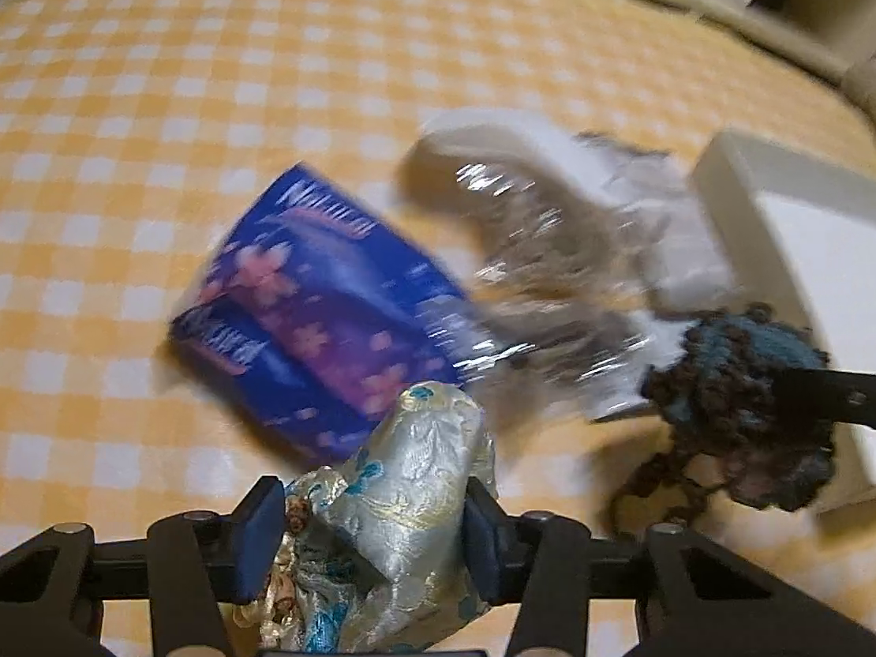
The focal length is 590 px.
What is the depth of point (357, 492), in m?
0.13
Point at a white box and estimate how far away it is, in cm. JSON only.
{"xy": [842, 252], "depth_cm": 38.6}
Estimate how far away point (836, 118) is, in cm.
52.3
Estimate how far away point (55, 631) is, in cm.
6.1
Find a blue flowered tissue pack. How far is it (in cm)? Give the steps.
Pixel: (312, 320)
Edge pixels: (258, 420), (399, 236)
Size in the image = sqrt((399 - 258)^2 + (420 - 236)^2) = 232 px
Real size: about 9.3 cm
Depth = focal length * real size / size in the image = 590 * 9.3 / 232 = 23.7 cm
